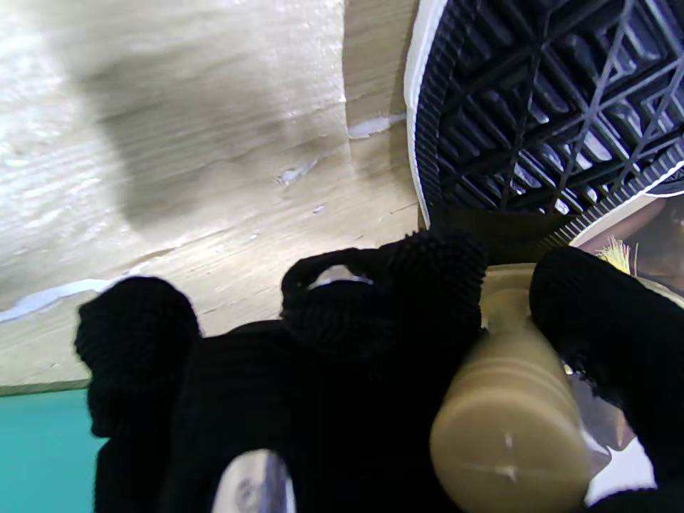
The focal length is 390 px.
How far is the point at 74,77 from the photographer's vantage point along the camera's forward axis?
0.080 meters

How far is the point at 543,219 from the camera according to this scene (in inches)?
5.55

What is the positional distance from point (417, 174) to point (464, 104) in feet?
0.104

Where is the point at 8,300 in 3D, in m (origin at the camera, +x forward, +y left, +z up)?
(0.114, 0.098, -0.013)

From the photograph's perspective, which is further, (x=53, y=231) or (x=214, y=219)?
(x=214, y=219)

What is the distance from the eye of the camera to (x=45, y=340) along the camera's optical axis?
135 millimetres

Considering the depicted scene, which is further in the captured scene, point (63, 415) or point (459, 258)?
point (63, 415)

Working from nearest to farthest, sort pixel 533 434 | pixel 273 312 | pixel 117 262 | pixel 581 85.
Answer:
pixel 533 434 → pixel 581 85 → pixel 117 262 → pixel 273 312

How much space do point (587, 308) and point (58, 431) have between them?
0.582 ft

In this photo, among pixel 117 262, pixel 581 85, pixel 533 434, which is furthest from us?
pixel 117 262

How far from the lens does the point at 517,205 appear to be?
137 millimetres

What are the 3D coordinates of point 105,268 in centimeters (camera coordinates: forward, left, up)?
(12.5, 7.6, -0.4)

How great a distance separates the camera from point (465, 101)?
0.346ft

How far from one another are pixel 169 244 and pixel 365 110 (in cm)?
8.0

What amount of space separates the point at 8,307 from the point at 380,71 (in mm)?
134

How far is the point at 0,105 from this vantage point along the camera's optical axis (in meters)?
0.077

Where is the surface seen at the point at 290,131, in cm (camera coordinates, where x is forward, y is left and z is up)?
(12.1, 1.6, 3.9)

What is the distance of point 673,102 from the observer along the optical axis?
9.6 cm

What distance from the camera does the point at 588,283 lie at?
0.076 m

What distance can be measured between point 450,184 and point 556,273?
6.1 centimetres

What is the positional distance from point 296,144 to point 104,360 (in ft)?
0.281

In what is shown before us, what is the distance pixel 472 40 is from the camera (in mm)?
93
